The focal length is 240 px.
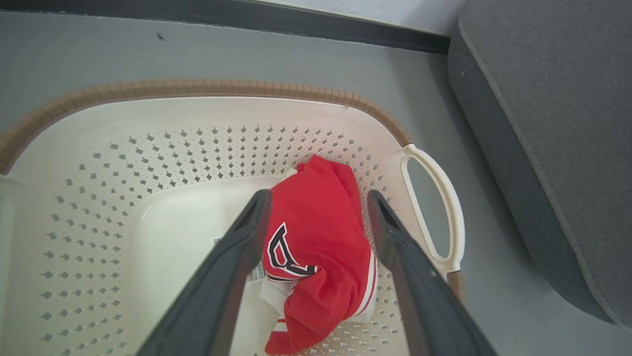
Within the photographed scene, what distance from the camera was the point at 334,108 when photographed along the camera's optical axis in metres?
0.221

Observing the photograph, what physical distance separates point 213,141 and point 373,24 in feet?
1.300

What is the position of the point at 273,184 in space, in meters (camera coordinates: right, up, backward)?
(-0.058, 0.005, -0.308)

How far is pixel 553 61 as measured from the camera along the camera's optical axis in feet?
0.990

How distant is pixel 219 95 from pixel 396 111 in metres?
0.355

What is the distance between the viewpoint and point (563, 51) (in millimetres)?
291

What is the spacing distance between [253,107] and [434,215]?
0.336 m

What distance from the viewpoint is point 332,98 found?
0.694ft

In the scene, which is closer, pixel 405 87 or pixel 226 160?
pixel 226 160

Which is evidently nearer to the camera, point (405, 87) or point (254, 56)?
point (254, 56)

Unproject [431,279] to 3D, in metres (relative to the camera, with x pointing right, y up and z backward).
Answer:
(0.032, -0.025, -0.066)

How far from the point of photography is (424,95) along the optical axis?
48.8 cm

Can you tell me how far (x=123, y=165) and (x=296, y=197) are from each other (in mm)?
155

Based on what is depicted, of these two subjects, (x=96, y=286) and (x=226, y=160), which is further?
(x=226, y=160)

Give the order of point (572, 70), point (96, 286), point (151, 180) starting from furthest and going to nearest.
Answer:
1. point (572, 70)
2. point (151, 180)
3. point (96, 286)

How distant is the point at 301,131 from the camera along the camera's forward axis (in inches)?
9.63

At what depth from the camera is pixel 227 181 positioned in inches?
11.35

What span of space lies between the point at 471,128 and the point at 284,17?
398mm

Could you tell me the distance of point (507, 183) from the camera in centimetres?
39.4

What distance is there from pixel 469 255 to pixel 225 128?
1.362ft

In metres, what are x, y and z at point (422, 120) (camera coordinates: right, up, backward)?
(0.203, 0.132, -0.462)

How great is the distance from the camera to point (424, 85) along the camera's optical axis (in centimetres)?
49.9

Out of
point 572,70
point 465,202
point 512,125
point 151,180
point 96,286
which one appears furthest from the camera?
point 465,202
